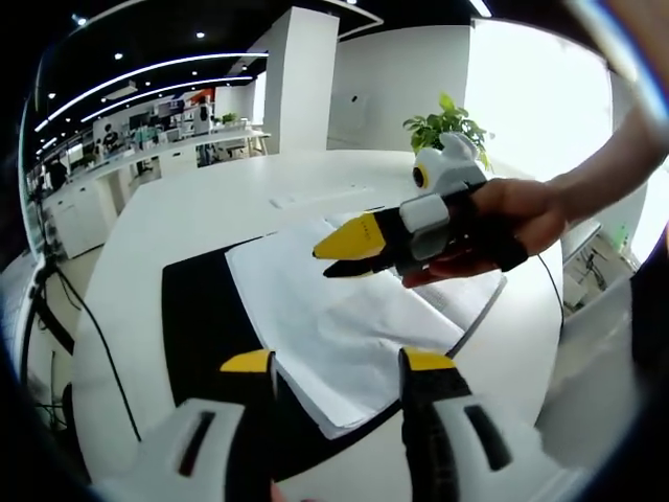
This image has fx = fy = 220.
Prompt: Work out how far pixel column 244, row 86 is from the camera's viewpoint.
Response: The camera is 487.0cm from pixel column 244, row 86.

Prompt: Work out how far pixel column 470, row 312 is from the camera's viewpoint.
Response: The camera is 24.0cm from pixel column 470, row 312.

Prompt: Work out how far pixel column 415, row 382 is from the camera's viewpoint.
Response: The camera is 7.4cm from pixel column 415, row 382.

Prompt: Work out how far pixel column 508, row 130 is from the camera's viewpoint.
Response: The camera is 152.8cm from pixel column 508, row 130.

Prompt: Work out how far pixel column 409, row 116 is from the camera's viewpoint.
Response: The camera is 235.9cm from pixel column 409, row 116.

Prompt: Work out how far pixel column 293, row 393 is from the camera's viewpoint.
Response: The camera is 16.0cm from pixel column 293, row 393.

